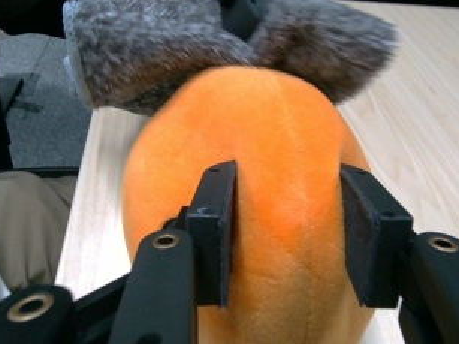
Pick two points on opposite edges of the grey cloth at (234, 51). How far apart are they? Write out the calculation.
Actual size ≈ 14.1 cm
Edge pixels: (67, 56), (393, 47)
Size in the image = √((393 - 67)² + (56 - 47)²) = 326 px
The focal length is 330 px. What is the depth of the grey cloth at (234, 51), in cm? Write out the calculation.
Distance from the camera = focal length · actual size / size in the image = 330 · 14.1 / 326 = 14.3 cm
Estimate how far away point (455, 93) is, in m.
0.359
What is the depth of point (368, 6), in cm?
49.9
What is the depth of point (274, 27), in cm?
13.1
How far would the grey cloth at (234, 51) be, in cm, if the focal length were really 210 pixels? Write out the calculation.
Distance from the camera = focal length · actual size / size in the image = 210 · 14.1 / 326 = 9.1 cm
